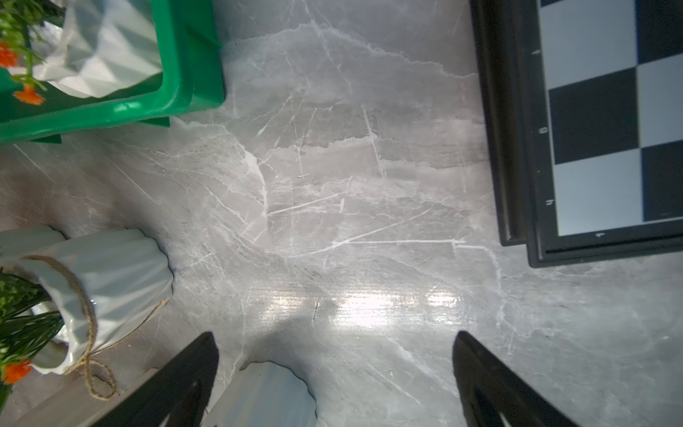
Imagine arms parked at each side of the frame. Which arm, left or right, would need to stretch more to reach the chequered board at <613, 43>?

left

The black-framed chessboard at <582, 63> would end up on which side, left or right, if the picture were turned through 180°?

left

